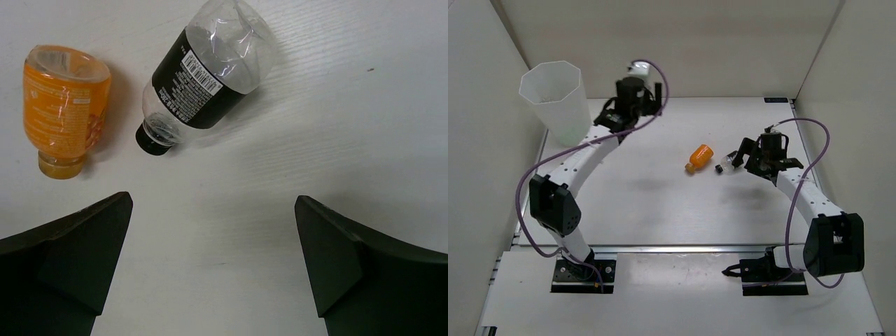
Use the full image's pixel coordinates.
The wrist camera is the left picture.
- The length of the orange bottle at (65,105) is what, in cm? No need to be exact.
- 12 centimetres
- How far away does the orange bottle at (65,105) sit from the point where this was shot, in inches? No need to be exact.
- 8 inches
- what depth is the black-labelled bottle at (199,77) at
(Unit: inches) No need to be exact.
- 7 inches
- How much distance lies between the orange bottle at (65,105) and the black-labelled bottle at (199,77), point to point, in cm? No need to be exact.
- 12 centimetres
